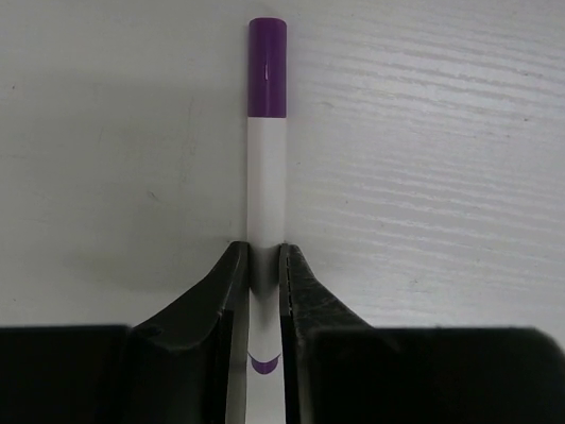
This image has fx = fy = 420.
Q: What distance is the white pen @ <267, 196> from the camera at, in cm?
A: 13.5 centimeters or so.
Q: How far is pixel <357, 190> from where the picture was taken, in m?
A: I'd estimate 0.142 meters.
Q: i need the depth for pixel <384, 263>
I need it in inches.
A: Maybe 5.8 inches.
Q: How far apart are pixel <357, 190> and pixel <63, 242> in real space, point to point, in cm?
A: Looks like 10.5 centimeters.
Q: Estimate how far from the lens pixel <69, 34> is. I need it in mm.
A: Estimated at 131 millimeters.
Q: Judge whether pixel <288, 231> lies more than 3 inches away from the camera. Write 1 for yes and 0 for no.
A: 1
